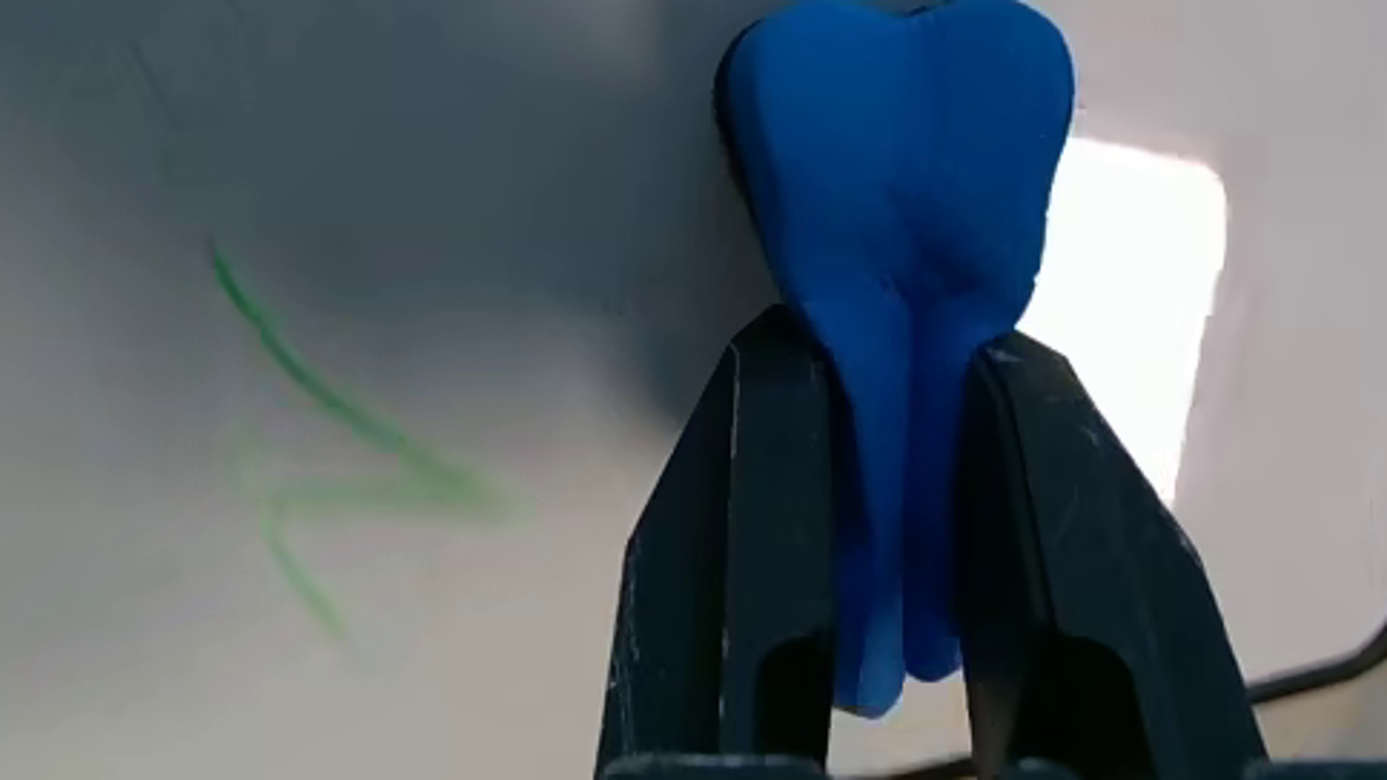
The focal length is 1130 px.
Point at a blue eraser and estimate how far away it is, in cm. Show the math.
Pixel: (898, 156)
Edge pixels: (894, 14), (905, 679)
Size in the image = √((905 - 894)² + (679 - 14)²) = 665 px
Actual size ≈ 6.8 cm
Depth = focal length × actual size / size in the image = 1130 × 6.8 / 665 = 11.6 cm
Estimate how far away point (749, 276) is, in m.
0.142
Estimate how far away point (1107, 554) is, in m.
0.084
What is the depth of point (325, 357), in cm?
13.1
